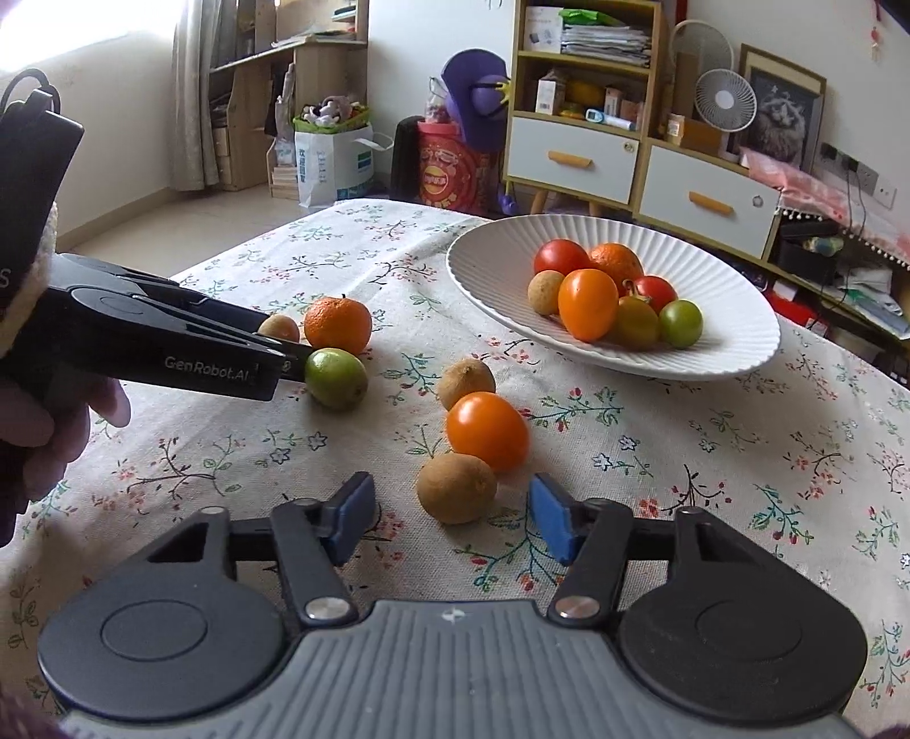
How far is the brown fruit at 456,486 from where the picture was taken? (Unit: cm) Approx. 14.3 cm.
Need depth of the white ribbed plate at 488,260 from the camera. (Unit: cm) Approx. 26.6 cm.
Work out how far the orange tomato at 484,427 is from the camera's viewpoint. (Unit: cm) Approx. 16.2 cm.
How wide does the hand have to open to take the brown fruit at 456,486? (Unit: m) Approx. 0.029 m.
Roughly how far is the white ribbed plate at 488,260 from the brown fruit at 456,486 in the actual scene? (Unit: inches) Approx. 6.7 in.
